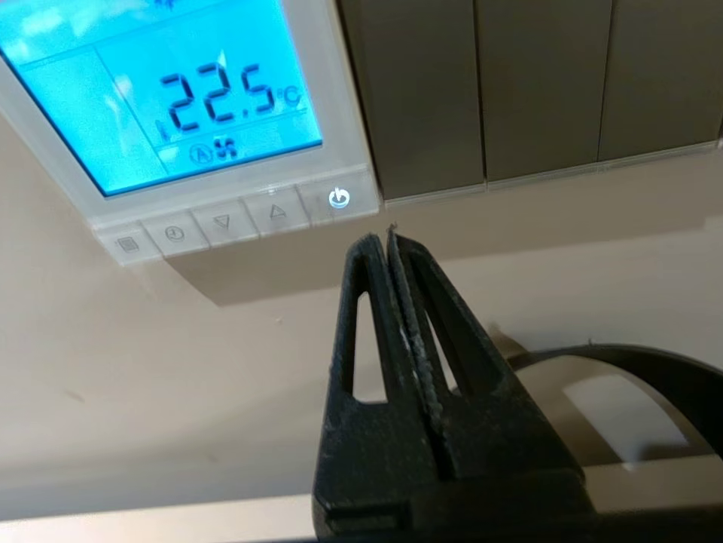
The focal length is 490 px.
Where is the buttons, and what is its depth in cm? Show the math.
Position in the image: (229, 221)
Edges: (200, 229), (250, 217)
Size in pixels = sqrt((250 - 200)**2 + (229 - 217)**2) = 51 px
True size ~ 1.5 cm
Depth = focal length * true size / size in pixels = 490 * 1.5 / 51 = 14.4 cm
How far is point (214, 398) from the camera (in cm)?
24.1
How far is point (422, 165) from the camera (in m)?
0.128
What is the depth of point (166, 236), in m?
0.144
